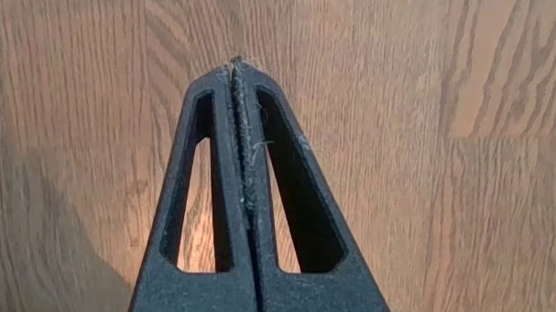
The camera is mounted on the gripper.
In camera coordinates, pixel <518, 134> has a depth of 0.54m.
Pixel <82, 63> sits 0.48m from the camera.
The distance between the lens and pixel <320, 142> is 0.52m.
